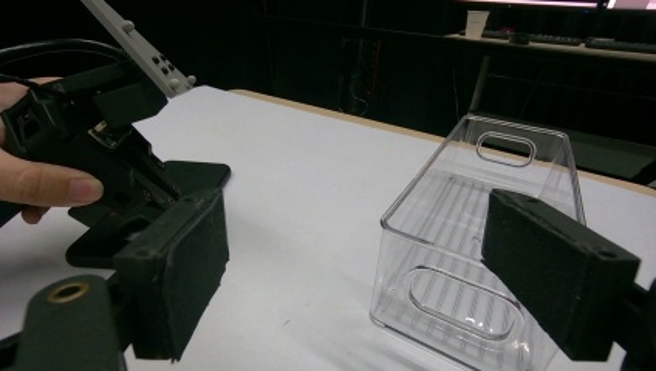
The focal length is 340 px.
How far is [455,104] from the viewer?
1.927 metres

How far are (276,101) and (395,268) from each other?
1.984ft

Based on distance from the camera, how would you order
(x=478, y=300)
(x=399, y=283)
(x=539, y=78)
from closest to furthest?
1. (x=478, y=300)
2. (x=399, y=283)
3. (x=539, y=78)

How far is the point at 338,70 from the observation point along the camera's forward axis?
5.612 ft

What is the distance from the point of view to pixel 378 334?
0.203 m

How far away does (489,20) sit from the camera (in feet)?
5.262

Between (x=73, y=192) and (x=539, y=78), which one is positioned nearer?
(x=73, y=192)

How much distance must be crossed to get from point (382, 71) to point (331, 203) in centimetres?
199.1

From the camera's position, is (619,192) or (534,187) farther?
(619,192)

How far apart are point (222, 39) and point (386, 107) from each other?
108.5cm

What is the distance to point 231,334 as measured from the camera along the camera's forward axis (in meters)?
0.197

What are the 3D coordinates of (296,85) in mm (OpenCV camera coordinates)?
(-166, -530, 1798)

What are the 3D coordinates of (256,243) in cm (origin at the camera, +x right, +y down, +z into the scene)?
(-5.8, 4.8, 27.3)

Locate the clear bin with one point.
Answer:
(471, 232)

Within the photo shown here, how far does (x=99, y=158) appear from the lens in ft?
0.621

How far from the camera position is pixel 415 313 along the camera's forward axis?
7.50 inches

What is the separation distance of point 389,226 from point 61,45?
0.212 meters

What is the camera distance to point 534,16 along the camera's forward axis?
1.660 metres
